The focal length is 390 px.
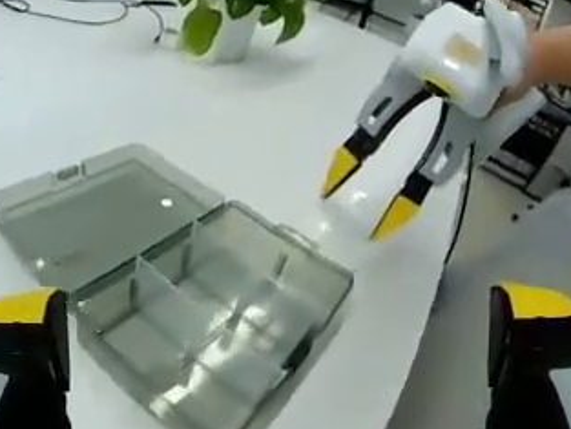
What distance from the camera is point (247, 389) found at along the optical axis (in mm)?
229

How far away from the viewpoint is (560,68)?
258 mm

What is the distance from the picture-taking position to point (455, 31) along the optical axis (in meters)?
0.202

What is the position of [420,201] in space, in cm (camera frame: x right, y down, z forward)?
(10.5, -0.7, 28.8)

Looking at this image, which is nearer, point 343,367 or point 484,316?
point 343,367

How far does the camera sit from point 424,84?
26.8 centimetres

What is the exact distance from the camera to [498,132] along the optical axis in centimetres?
101.0

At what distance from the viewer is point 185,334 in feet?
0.805

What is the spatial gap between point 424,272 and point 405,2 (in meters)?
5.448

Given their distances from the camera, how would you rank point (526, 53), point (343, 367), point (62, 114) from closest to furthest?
point (526, 53) → point (343, 367) → point (62, 114)

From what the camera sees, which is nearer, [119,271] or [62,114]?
[119,271]

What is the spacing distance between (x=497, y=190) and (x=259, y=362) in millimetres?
2847

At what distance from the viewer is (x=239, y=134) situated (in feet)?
1.591

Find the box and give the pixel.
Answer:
(212,318)

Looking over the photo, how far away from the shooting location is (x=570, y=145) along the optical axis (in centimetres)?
224.3

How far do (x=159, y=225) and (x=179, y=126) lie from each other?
0.679 feet

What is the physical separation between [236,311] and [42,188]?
0.570 ft

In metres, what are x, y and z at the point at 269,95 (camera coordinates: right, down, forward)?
(-0.027, -0.197, 0.618)
